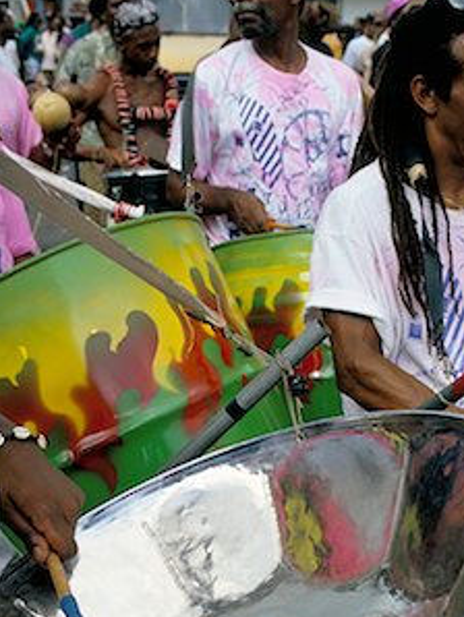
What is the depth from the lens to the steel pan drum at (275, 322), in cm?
212.3
